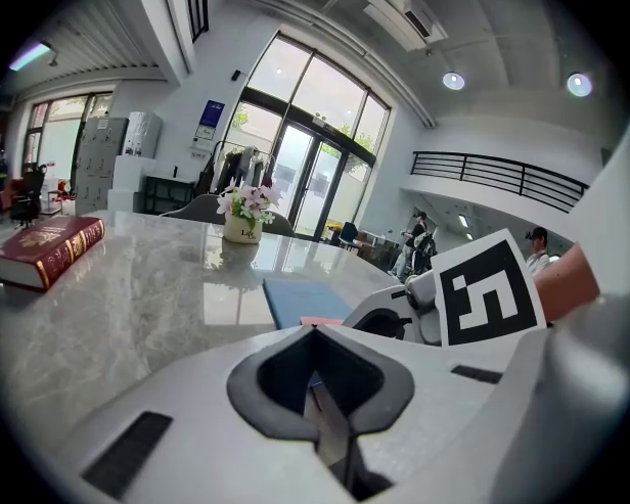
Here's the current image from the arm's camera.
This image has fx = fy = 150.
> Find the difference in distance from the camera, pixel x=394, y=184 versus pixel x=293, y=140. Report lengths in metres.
Approximately 1.08 m.
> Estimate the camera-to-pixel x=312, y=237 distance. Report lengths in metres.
Approximately 3.79 m.
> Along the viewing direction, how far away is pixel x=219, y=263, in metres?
Approximately 0.31 m.
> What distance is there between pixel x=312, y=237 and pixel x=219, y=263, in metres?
Approximately 3.50 m.
